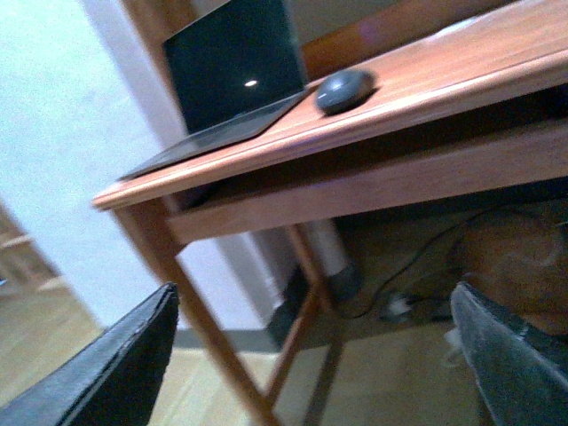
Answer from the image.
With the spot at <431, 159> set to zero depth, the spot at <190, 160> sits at 16cm.
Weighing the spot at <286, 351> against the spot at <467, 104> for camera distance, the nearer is the spot at <467, 104>.
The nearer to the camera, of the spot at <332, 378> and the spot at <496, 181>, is the spot at <496, 181>.
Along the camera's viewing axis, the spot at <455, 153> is 31cm out.
